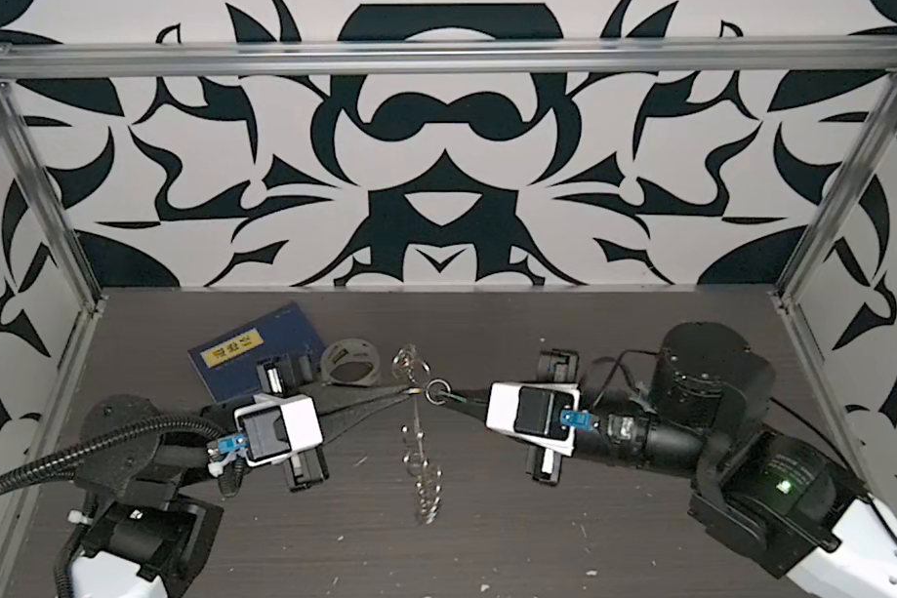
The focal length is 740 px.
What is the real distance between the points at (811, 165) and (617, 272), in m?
0.321
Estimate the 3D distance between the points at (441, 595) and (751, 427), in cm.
51.5
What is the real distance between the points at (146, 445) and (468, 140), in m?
0.739
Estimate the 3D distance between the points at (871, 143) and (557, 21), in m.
0.483
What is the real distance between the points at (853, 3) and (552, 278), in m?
0.552
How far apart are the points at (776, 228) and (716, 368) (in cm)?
85.1
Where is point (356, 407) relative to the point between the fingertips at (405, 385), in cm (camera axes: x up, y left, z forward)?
-1.5, 3.6, -1.7
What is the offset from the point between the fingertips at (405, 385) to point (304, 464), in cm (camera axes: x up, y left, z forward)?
-5.6, 7.3, -2.5
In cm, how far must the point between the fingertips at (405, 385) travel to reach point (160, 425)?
17.8
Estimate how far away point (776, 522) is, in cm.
46.9
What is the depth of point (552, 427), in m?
0.455
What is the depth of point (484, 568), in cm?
93.0
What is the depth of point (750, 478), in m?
0.491
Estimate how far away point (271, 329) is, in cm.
116.2
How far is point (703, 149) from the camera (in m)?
1.077
